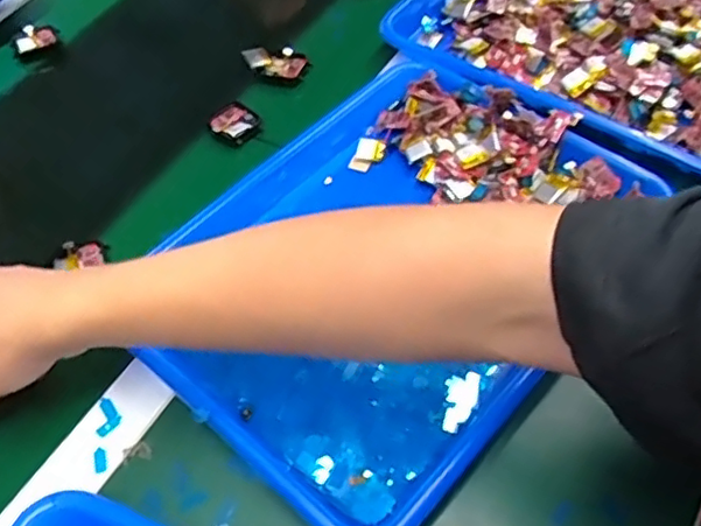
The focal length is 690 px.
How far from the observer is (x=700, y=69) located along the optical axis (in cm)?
54.3

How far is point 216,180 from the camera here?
590mm

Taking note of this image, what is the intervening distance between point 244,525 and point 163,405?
89 mm

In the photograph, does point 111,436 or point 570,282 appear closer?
point 570,282

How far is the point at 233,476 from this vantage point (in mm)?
396

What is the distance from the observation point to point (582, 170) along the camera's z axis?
0.47 metres

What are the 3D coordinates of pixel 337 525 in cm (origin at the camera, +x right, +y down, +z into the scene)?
(-0.7, 13.8, 35.8)

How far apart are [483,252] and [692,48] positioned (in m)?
0.38

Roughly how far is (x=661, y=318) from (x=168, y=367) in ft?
0.90

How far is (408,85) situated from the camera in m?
0.55

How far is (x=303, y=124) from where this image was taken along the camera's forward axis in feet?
1.90

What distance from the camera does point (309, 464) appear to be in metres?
0.39

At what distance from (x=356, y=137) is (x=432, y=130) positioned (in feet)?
0.21

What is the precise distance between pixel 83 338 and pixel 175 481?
10.9 cm

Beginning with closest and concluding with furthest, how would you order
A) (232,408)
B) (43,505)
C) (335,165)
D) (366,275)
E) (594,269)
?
1. (594,269)
2. (366,275)
3. (43,505)
4. (232,408)
5. (335,165)

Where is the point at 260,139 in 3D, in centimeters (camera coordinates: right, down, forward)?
(-7.4, -10.2, 57.1)

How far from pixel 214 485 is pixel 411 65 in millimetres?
357

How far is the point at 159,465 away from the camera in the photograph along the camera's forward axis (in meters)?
0.41

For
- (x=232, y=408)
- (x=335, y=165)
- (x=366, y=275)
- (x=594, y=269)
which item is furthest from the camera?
(x=335, y=165)

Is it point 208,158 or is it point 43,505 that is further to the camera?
point 208,158

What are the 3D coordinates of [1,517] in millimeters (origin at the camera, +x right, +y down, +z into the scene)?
(-211, 154, 409)

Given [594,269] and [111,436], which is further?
[111,436]

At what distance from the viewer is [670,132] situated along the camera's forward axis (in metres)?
0.53
